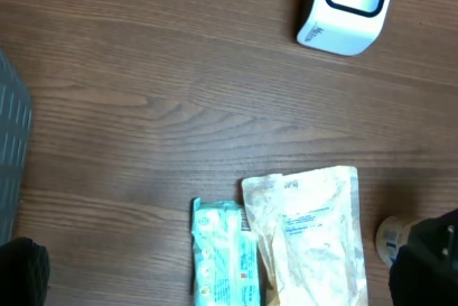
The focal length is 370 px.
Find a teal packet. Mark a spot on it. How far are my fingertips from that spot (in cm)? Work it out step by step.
Where the fingertips would meet: at (213, 260), depth: about 9.5 cm
Teal packet: at (226, 284), depth: about 38.7 cm
Ahead = object depth - fingertip depth = 38.7 - 9.5 = 29.2 cm
Right of the fingertips: about 1.2 cm
Down from the fingertips: about 12.8 cm
Distance = sqrt(ahead^2 + right^2 + down^2) = sqrt(29.2^2 + 1.2^2 + 12.8^2) = 31.9 cm
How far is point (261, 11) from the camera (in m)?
0.472
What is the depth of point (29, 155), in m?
0.399
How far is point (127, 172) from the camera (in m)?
0.414
